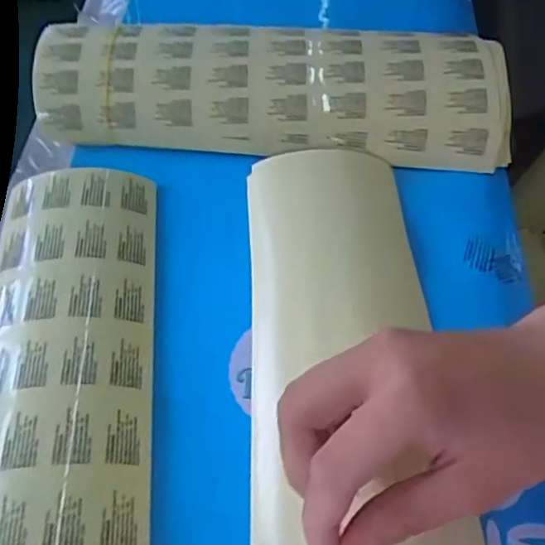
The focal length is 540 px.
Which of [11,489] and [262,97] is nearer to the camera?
[11,489]

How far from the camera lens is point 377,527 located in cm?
20.0

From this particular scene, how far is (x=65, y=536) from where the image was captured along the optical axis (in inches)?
9.07

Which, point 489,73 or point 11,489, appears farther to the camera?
point 489,73

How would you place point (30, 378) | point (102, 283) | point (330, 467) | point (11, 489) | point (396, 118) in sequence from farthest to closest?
point (396, 118) > point (102, 283) > point (30, 378) > point (11, 489) > point (330, 467)

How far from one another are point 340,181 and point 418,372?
7.25 inches

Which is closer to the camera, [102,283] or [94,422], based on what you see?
[94,422]

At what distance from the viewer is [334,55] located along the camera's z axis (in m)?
0.360

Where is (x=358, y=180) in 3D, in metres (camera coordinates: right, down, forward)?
(0.054, -0.058, 0.345)

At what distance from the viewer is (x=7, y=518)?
0.760 feet

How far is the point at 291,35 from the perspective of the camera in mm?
375

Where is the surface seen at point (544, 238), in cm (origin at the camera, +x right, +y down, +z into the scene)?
(46.4, -5.7, 92.7)

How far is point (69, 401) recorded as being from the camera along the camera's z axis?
10.29 inches

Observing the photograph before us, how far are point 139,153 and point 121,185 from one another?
0.042 m

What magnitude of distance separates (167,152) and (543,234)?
30.48 inches

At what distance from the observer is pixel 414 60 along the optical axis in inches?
13.89

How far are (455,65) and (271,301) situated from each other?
197mm

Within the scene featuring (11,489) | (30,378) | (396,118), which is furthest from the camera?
(396,118)

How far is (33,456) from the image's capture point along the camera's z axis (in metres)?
0.246

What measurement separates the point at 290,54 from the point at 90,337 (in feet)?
0.734

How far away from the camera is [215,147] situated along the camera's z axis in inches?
14.50

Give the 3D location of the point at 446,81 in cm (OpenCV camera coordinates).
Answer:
(11.1, -12.2, 34.7)

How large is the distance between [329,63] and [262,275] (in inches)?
5.95
